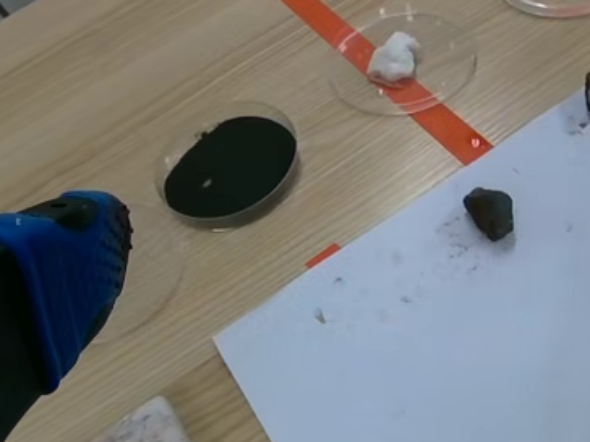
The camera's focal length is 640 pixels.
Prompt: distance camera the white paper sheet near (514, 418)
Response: That's 251 mm.

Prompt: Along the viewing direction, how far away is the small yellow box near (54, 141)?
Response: I'd need a view that shows the small yellow box, and this one doesn't.

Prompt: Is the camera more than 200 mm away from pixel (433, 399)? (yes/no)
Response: yes

